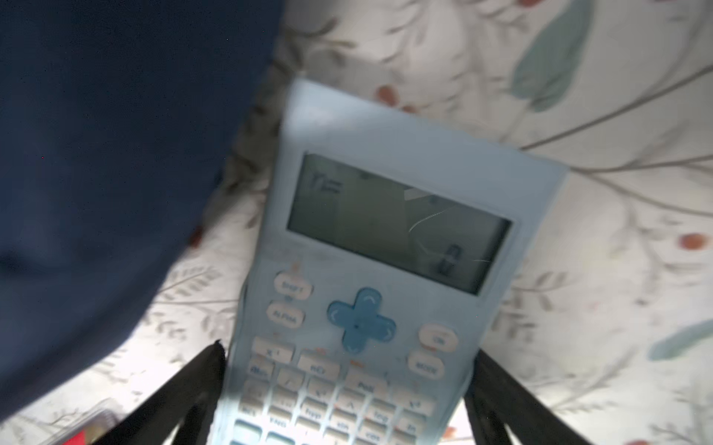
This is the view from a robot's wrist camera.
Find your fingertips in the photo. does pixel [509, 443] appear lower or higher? Lower.
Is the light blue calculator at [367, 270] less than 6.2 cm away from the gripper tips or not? Yes.
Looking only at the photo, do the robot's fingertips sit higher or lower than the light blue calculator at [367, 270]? Lower.
